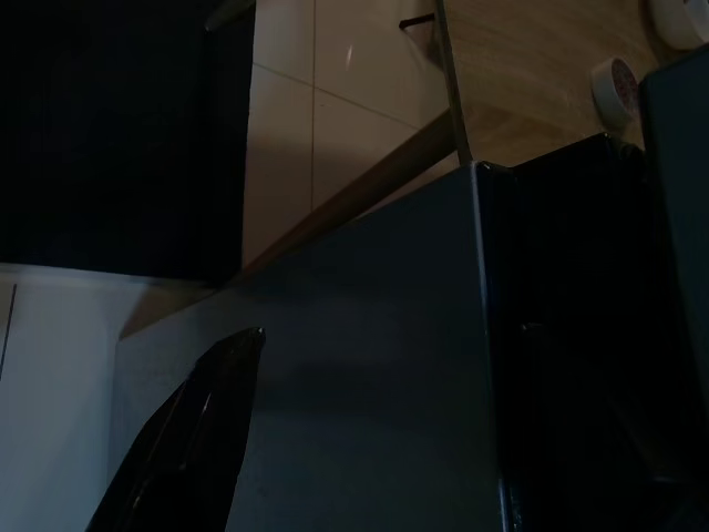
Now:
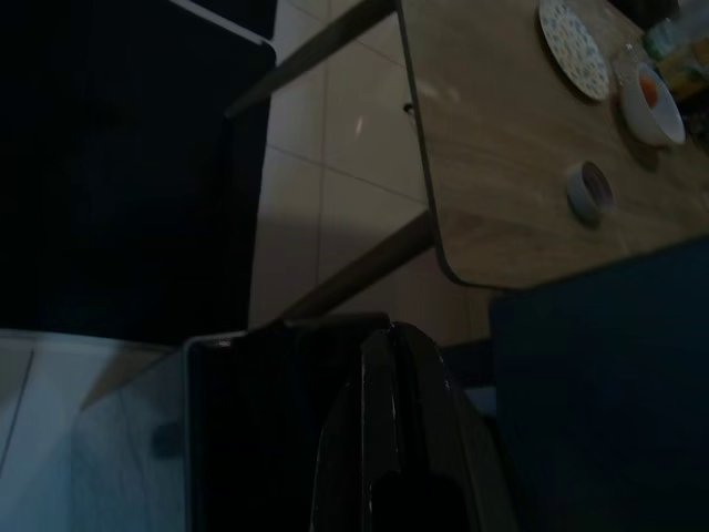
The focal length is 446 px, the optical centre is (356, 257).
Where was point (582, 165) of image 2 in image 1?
[611, 63]
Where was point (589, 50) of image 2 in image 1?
out of view
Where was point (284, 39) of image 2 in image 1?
out of view
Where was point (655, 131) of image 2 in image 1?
[686, 30]
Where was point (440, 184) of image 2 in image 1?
[464, 71]
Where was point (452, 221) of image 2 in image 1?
[478, 114]
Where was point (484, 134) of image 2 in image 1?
[509, 20]
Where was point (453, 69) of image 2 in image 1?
out of view
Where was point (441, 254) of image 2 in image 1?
[466, 150]
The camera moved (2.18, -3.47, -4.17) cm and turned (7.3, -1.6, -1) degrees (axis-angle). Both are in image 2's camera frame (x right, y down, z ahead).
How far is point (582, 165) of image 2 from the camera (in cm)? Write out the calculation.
In image 1: (611, 63)
Lens distortion: small
Without the rotation = (611, 63) rotated by (-7.3, 1.6, 1) degrees = (619, 129)
Parallax in x = 619 - 582 = 37 px
Pixels from centre = 619 - 356 = 263 px
Depth = (focal length * move right - pixels from centre * move ahead) / parallax = (446 * 2.18 - 263 * (-4.17)) / 37 = (972.28 - (-1096.71)) / 37 = 2068.99 / 37 = 55.9 cm
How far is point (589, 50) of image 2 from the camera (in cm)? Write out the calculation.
In image 1: out of view, so can't triangulate
Depth by eye ~ 74.0 cm
